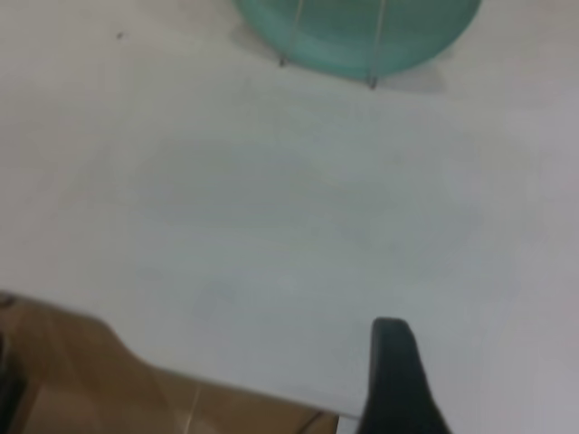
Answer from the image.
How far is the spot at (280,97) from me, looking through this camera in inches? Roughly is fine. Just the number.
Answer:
19
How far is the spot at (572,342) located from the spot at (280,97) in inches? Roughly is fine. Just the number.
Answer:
12
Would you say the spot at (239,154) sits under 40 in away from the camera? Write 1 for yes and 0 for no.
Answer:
1
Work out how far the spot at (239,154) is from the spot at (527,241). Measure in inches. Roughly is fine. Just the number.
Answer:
10
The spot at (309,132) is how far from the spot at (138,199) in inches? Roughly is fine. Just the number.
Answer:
6
